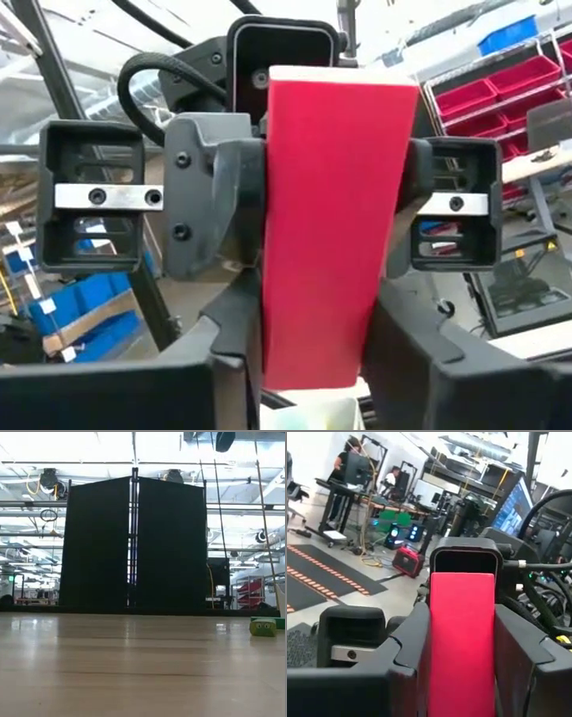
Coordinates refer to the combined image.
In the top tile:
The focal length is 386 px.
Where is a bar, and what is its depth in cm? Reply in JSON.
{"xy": [327, 215], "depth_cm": 8.3}
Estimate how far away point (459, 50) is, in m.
4.258
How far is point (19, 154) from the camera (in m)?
3.423
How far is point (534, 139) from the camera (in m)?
3.374
